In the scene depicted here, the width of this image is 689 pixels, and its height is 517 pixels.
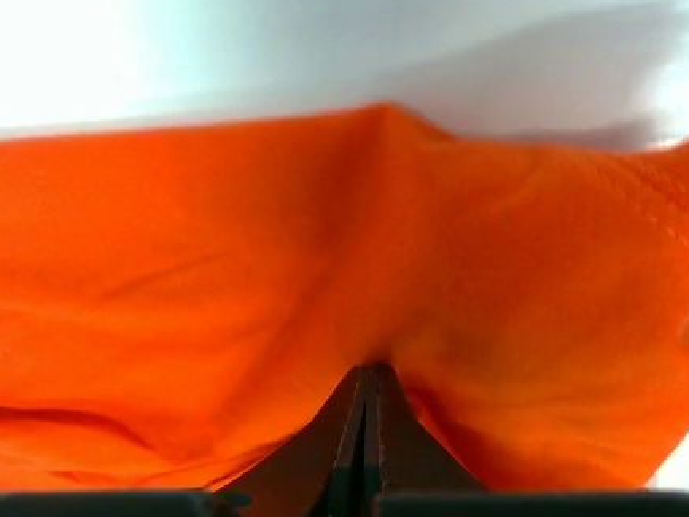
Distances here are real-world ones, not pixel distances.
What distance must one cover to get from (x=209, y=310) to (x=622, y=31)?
128 millimetres

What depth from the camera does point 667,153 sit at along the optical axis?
0.114 meters

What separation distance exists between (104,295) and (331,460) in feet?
0.405

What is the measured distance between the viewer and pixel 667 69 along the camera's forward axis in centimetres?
12.7

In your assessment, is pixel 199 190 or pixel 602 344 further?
pixel 199 190

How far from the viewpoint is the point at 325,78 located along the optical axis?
0.476 ft

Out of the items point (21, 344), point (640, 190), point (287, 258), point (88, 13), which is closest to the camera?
point (640, 190)

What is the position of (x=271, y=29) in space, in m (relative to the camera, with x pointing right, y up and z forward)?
(-0.016, 0.050, 0.142)

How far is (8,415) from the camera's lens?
22.7 cm

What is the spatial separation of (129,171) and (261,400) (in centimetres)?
7.5

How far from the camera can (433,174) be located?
13.8 cm

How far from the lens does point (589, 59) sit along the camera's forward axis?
129mm

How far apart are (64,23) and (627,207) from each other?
5.14 inches

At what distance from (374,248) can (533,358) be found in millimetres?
46

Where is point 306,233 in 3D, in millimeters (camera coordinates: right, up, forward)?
(-10, 6, 165)

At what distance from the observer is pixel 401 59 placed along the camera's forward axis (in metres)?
0.139

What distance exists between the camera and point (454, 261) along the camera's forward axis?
0.451 ft

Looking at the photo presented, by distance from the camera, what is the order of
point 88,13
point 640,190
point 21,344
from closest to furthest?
point 640,190
point 88,13
point 21,344

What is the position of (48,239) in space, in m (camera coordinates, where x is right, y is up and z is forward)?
(-0.083, 0.005, 0.184)

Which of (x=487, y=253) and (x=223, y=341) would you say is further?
(x=223, y=341)

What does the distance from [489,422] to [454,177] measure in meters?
0.055

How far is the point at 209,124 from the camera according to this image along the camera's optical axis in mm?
158

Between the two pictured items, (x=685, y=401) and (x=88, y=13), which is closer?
(x=685, y=401)
